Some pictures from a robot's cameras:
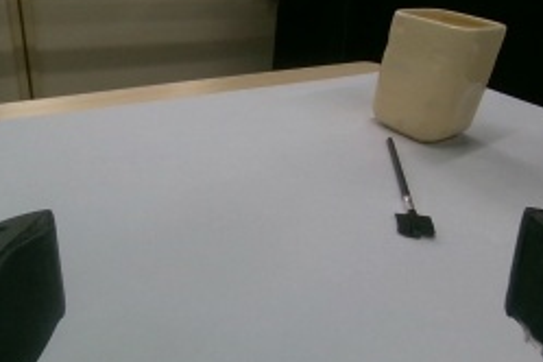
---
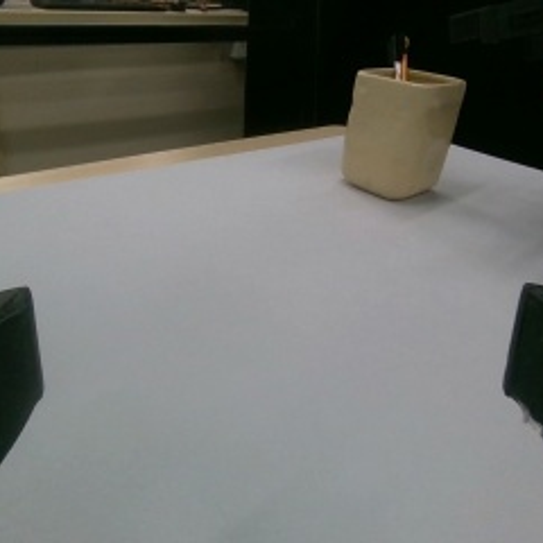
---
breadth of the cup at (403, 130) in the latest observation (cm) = 10.1
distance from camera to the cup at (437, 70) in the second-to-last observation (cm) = 42.0
